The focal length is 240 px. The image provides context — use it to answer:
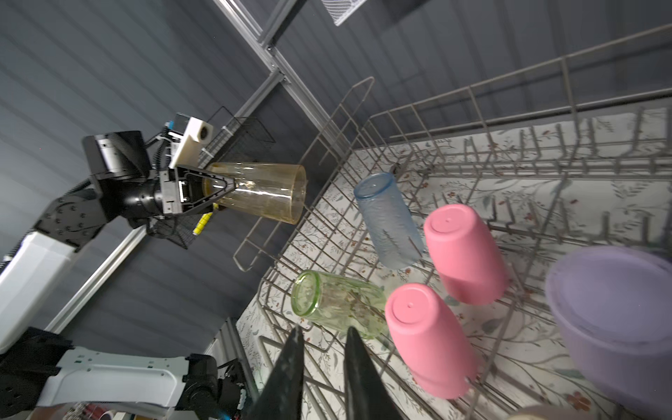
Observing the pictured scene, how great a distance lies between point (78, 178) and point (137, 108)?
218 mm

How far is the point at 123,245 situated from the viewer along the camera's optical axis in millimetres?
638

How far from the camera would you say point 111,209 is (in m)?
0.354

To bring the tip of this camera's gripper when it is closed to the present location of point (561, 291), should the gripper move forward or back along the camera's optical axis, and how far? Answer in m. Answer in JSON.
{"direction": "forward", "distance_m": 0.062}

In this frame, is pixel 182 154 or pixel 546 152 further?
pixel 546 152

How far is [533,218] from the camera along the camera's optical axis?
1.153ft

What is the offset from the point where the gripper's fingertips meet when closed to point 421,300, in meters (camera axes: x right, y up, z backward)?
(0.104, -0.044, -0.152)

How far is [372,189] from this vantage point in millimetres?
362

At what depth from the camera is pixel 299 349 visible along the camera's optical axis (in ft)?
0.257

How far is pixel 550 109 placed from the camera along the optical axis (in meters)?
0.440

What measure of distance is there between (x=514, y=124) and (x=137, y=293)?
3.322 feet

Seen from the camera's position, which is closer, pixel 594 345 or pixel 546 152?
pixel 594 345

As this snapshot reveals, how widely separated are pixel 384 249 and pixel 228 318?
656mm

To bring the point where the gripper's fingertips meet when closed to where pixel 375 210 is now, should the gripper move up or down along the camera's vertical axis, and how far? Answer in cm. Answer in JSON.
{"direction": "up", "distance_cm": 4.2}

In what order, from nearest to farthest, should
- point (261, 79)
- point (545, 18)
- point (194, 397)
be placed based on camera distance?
point (545, 18) < point (194, 397) < point (261, 79)

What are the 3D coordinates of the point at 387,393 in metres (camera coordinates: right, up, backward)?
(0.017, -0.047, -0.062)

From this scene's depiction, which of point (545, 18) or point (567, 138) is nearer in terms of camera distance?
point (545, 18)

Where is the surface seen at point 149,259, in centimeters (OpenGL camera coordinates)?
(-50.1, -14.8, -67.7)

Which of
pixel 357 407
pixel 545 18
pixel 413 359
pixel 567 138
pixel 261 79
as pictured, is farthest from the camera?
pixel 261 79

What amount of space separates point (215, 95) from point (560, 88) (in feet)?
2.694

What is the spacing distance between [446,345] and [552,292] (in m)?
0.112

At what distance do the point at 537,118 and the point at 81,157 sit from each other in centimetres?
102.2

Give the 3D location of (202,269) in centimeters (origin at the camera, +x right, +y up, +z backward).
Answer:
(-38.5, -19.4, -75.2)

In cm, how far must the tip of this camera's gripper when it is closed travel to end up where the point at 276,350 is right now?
54.3

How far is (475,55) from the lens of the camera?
1.478 feet

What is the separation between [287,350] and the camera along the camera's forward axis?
0.255 ft

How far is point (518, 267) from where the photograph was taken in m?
0.327
